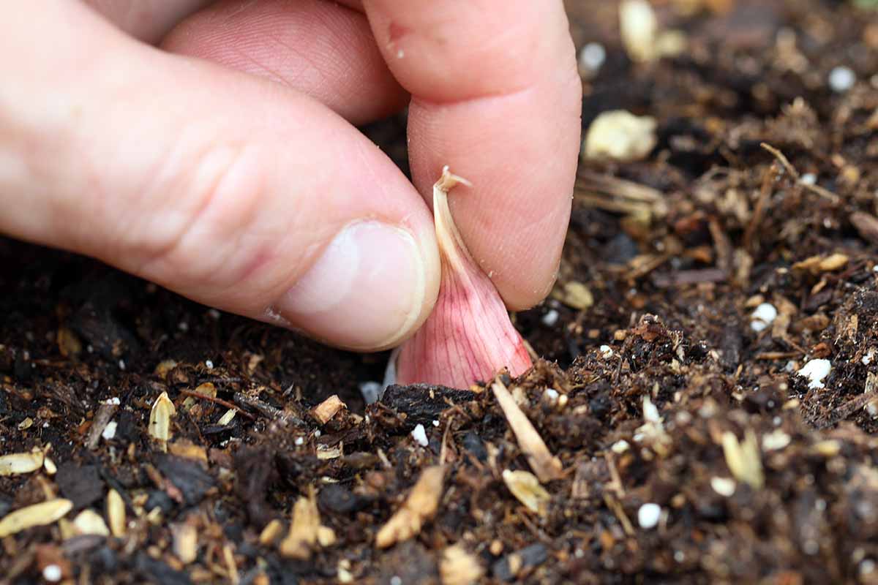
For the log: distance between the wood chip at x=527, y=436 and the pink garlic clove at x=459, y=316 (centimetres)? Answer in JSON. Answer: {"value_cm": 2.0}
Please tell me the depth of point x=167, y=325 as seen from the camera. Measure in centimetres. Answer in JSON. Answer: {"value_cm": 14.9}
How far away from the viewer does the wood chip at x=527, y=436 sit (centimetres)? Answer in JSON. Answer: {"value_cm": 12.4}
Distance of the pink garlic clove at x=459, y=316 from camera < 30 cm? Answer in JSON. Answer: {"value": true}
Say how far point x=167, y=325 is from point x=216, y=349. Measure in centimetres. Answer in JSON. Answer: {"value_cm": 0.9}
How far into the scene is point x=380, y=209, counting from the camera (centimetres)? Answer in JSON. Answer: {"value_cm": 13.0}
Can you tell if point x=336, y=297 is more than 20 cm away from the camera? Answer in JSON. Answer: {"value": false}
